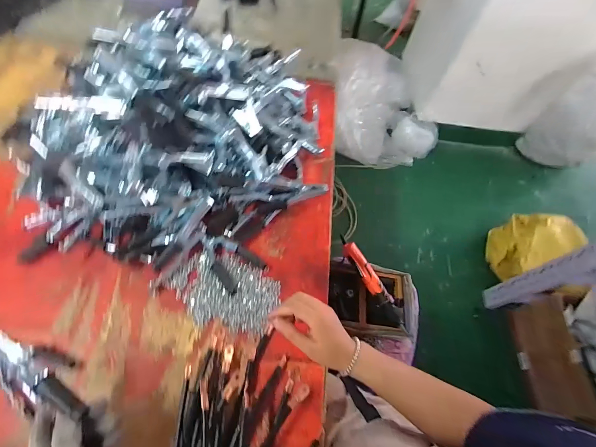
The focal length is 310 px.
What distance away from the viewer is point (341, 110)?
1.609m

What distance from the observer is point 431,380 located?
42.6 centimetres

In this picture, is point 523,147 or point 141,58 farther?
point 523,147

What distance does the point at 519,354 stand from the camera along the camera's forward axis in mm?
1305

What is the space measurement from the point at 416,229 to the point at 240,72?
4.484ft

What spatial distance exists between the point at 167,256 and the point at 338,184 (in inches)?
50.91

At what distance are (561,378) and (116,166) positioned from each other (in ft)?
5.028

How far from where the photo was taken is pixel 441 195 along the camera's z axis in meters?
1.746

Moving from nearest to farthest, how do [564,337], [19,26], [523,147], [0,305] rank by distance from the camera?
[0,305]
[19,26]
[564,337]
[523,147]

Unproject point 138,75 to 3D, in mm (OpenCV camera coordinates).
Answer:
(-275, -255, 516)

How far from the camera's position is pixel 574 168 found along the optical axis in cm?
200.1

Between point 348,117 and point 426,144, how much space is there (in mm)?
507

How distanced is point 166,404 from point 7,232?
432 mm

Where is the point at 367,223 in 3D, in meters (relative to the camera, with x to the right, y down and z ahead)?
(0.368, -0.004, 1.693)

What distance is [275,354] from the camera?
0.520 meters

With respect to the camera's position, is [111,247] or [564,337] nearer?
[111,247]

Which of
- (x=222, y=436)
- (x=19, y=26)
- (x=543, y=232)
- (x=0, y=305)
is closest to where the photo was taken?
(x=222, y=436)

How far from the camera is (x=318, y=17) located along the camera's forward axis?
101.3 cm

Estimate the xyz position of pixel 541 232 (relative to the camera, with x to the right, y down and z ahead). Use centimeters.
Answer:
(113.0, 4.1, 151.8)

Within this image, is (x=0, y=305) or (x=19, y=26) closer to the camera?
(x=0, y=305)

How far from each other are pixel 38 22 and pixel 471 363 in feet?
6.779

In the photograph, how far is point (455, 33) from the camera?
1.564 metres

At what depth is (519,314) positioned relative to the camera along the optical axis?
51.24 inches
